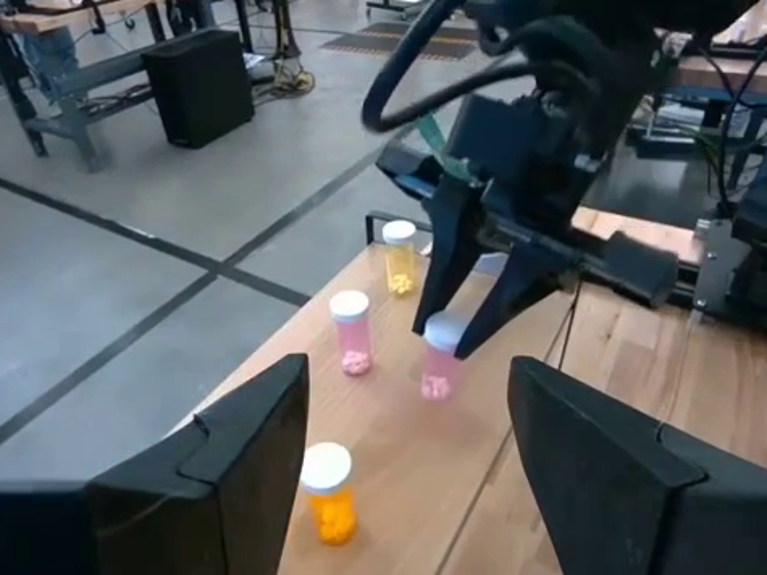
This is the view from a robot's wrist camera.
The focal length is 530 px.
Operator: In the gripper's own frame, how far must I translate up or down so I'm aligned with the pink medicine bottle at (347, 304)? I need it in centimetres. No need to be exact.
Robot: 7 down
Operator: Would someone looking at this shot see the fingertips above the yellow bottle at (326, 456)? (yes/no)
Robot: yes
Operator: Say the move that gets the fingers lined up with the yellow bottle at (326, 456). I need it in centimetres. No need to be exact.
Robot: 3 left, 11 down
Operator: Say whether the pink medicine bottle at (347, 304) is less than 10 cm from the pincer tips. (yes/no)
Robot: no
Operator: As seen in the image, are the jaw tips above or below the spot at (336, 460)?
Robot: above
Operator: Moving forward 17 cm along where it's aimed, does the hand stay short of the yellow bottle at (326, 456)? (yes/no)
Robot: no
